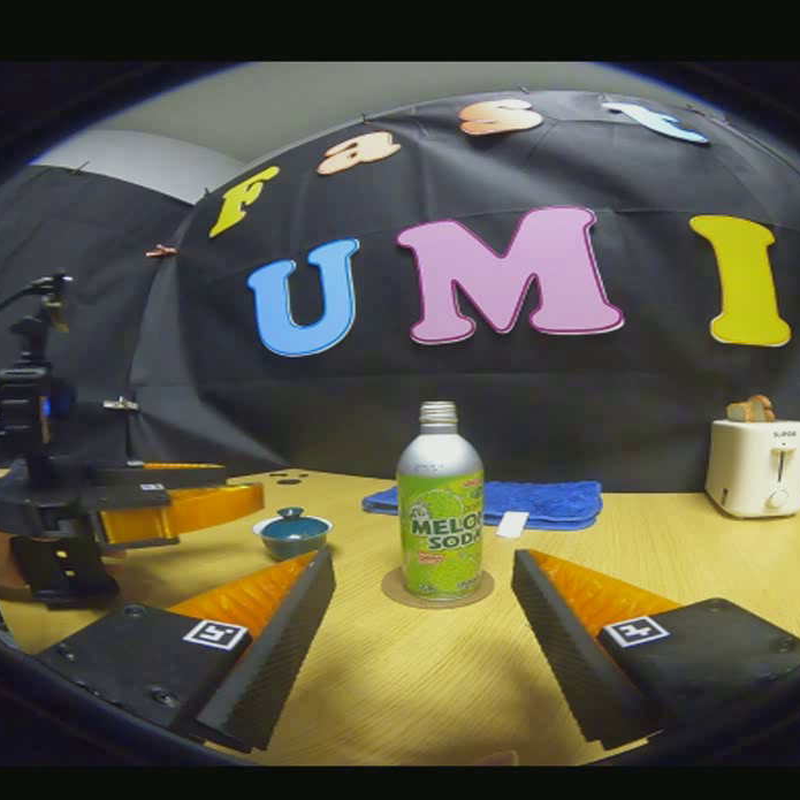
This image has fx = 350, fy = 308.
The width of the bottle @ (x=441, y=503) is 6.2 cm.
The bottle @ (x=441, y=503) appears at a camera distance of 23.6 cm.
